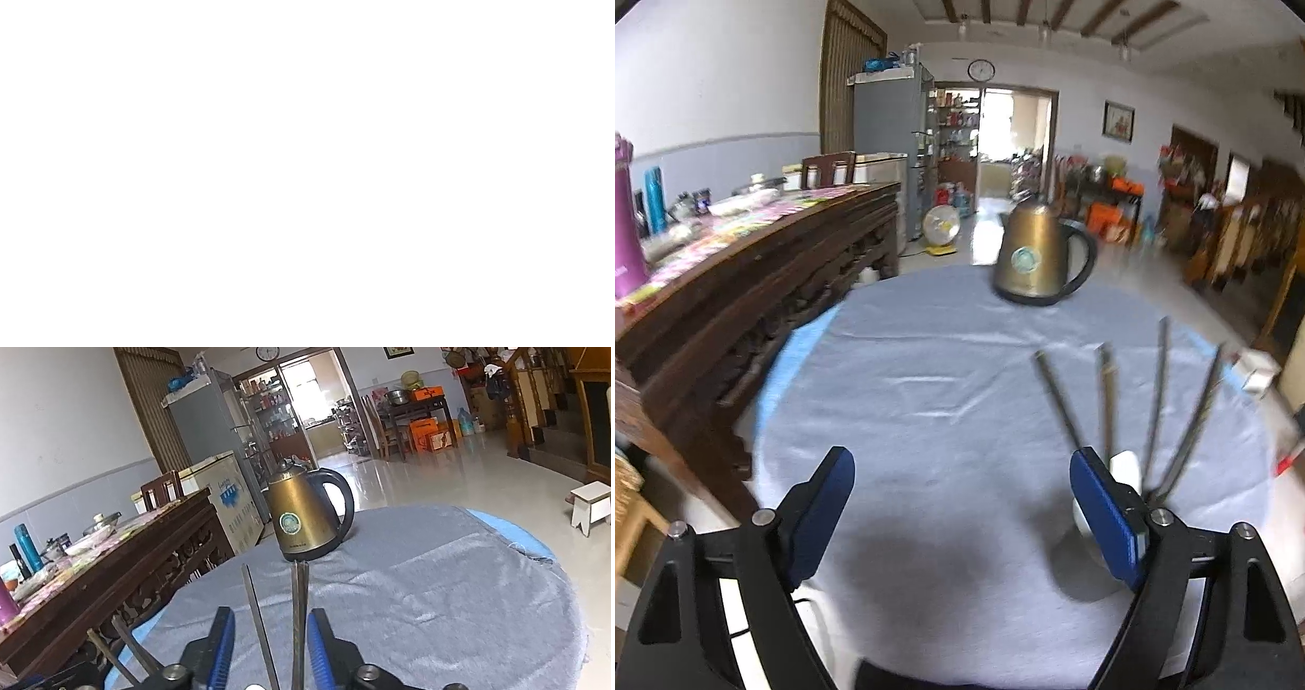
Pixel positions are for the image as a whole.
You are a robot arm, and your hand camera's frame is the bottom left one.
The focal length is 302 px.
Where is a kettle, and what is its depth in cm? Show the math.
Position in the image: (307, 514)
Opposite edges: (301, 467), (324, 555)
Size in the image = √((324 − 301)² + (555 − 467)²) = 91 px
Real size ≈ 21.4 cm
Depth = focal length × real size ÷ size in the image = 302 × 21.4 ÷ 91 = 71.0 cm
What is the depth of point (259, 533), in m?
2.969
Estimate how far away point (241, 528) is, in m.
2.524
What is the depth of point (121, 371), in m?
2.400
